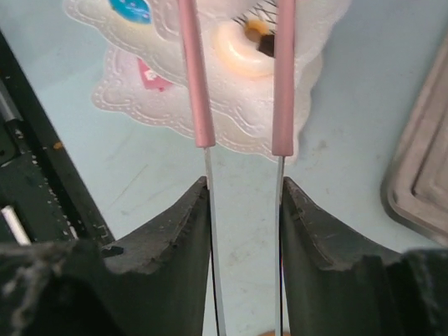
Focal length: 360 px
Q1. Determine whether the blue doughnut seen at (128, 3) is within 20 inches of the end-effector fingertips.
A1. Yes.

